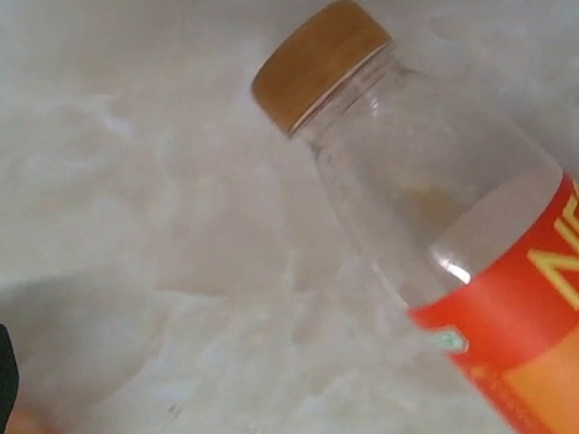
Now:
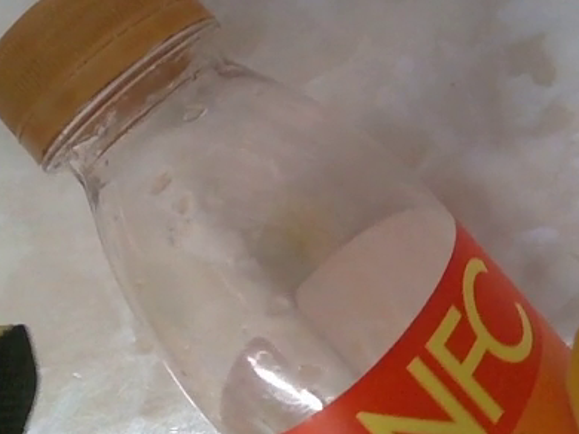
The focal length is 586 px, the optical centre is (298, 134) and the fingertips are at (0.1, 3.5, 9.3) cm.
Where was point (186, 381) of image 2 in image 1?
[386, 272]
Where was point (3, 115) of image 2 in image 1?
[261, 104]
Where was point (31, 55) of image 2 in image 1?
[293, 62]
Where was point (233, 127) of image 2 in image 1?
[410, 109]
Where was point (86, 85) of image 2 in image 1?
[320, 83]
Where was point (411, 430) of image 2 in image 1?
[561, 263]
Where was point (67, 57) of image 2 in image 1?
[316, 63]
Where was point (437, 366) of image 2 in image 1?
[570, 226]
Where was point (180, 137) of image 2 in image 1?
[375, 116]
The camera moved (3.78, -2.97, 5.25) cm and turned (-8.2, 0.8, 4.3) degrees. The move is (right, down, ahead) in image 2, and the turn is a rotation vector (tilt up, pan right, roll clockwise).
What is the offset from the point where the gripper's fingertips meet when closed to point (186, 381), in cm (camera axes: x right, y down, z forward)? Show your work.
Match in image 1: (386, 272)
Lens distortion: small
Without the rotation = (386, 272) rotated by (8.2, -0.8, -4.3) degrees = (383, 179)
Parallax in y = 179 - 381 = -202 px
Pixels from centre = 179 - 134 = 45 px
Depth = (focal length * move down - pixels from centre * move ahead) / parallax = (586 * (-2.97) - 45 * 5.25) / (-202) = (-1740.42 - 236.25) / (-202) = -1976.67 / (-202) = 9.8 cm
Right of the camera = (x - centre x) * depth / focal length = (186 - 298) * 9.8 / 586 = -1.9 cm
Down from the camera = (y - centre y) * depth / focal length = (381 - 134) * 9.8 / 586 = 4.1 cm
From the fingertips = (right, down, depth) - fingertips = (-1.9, 4.1, 9.8) - (0.1, 3.5, 9.3) = (-2.0, 0.6, 0.5) cm
Between the fingers? yes
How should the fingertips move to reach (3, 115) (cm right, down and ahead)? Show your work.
Match in image 1: (261, 104)
Lens distortion: small
Without the rotation = (261, 104) rotated by (8.2, -0.8, -4.3) degrees = (247, 22)
Parallax in x = 247 - 3 = 244 px
Pixels from centre = 247 - 298 = -51 px
Depth = (focal length * move right - pixels from centre * move ahead) / parallax = (586 * 3.78 - (-51) * 5.25) / 244 = (2215.08 - (-267.75)) / 244 = 2482.83 / 244 = 10.2 cm
Right of the camera = (x - centre x) * depth / focal length = (3 - 298) * 10.2 / 586 = -5.1 cm
Down from the camera = (y - centre y) * depth / focal length = (115 - 134) * 10.2 / 586 = -0.3 cm
From the fingertips = (right, down, depth) - fingertips = (-5.1, -0.3, 10.2) - (0.1, 3.5, 9.3) = (-5.2, -3.8, 0.9) cm
Between the fingers? no
